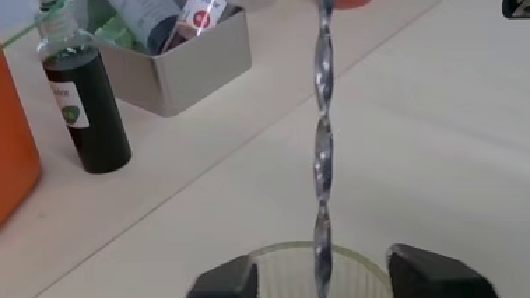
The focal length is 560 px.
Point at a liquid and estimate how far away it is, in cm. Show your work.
Pixel: (101, 142)
Endpoints: (67, 49), (110, 171)
Size in the image = sqrt((110 - 67)^2 + (171 - 49)^2) = 129 px
True size ≈ 8.9 cm
Distance from the camera = focal length * true size / size in the image = 560 * 8.9 / 129 = 38.6 cm
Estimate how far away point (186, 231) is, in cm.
35.0
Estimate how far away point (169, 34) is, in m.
0.458
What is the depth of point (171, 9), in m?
0.483
